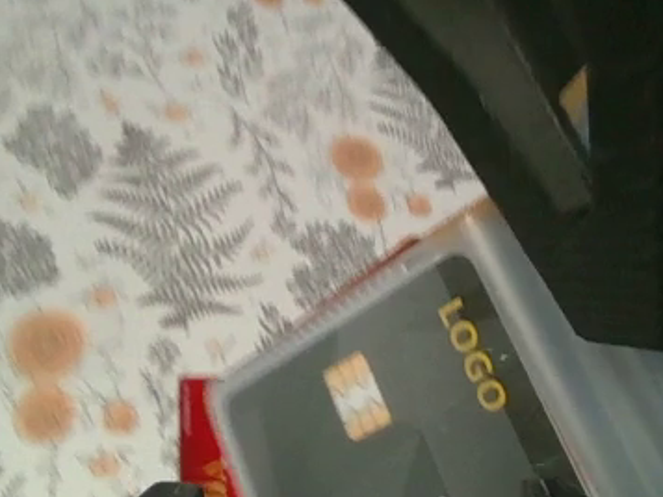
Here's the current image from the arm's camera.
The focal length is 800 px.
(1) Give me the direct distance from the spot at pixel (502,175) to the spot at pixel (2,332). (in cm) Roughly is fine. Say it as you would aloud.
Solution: forty centimetres
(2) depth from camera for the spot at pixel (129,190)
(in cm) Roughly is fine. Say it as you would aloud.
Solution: fifty-one centimetres
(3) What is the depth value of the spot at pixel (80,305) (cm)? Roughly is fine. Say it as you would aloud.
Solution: forty-five centimetres
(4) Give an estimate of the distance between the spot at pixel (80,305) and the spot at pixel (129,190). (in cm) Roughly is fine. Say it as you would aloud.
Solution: nine centimetres
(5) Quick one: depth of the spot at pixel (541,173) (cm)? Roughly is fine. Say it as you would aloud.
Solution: eight centimetres
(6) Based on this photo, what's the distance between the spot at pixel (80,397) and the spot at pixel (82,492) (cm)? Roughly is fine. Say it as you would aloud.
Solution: five centimetres
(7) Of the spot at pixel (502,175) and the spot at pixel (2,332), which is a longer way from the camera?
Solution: the spot at pixel (2,332)
